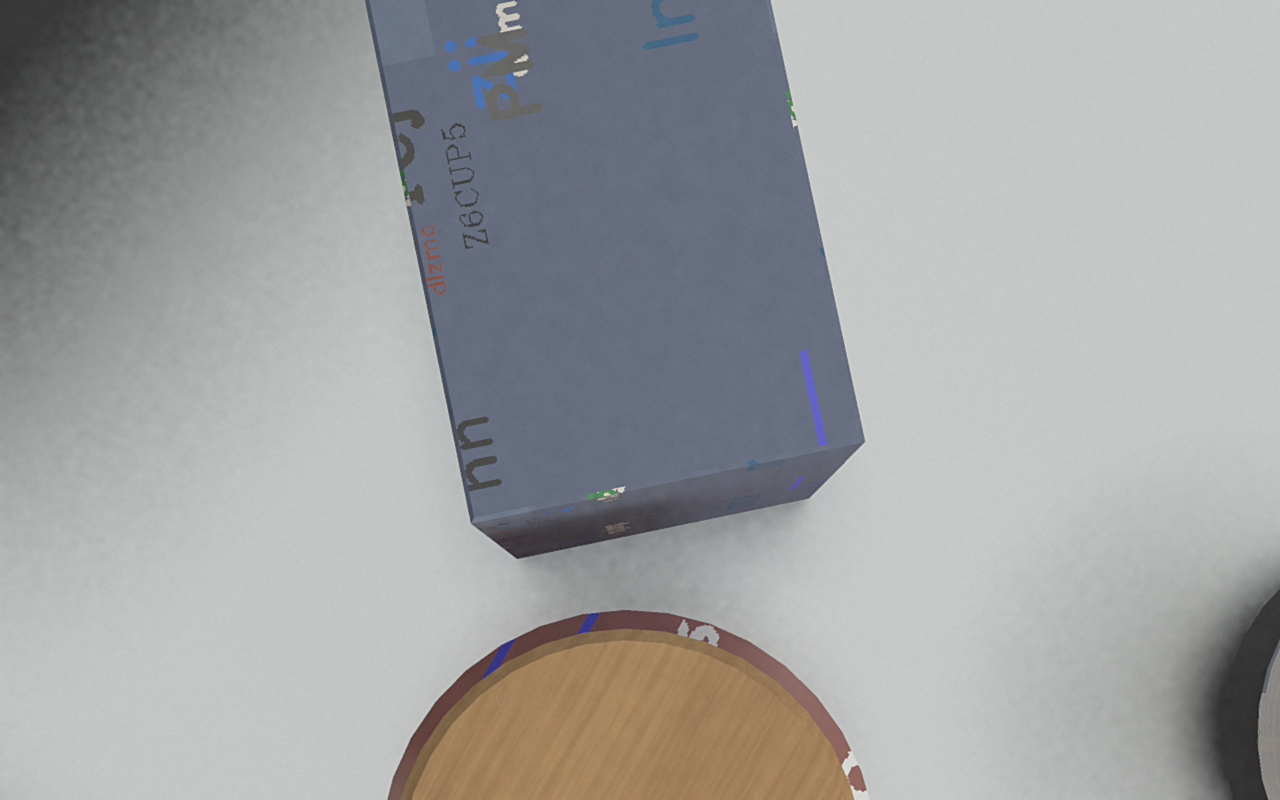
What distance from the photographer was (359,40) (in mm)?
673

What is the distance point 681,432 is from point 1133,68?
0.734ft

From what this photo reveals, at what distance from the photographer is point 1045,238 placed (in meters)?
0.669

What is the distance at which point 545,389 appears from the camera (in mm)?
491

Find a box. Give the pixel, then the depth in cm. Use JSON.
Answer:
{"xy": [616, 261], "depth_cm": 49.2}

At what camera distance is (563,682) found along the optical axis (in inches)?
20.19

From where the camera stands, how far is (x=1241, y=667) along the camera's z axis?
64.9 cm

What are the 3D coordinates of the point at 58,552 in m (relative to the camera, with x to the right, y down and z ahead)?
(-0.128, 0.033, 0.664)

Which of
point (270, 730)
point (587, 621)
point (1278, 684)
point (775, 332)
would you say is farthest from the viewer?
point (270, 730)

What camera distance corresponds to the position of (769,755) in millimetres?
512

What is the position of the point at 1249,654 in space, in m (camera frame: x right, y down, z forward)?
(0.130, 0.054, 0.646)

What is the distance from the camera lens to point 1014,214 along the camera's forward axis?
0.669 m

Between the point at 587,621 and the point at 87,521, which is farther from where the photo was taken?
the point at 87,521

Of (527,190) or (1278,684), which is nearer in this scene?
(527,190)

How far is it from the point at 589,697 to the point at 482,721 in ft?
0.061

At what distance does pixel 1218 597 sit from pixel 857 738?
0.085 meters

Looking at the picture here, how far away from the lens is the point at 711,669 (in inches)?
20.19

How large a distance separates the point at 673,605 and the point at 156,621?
113 millimetres
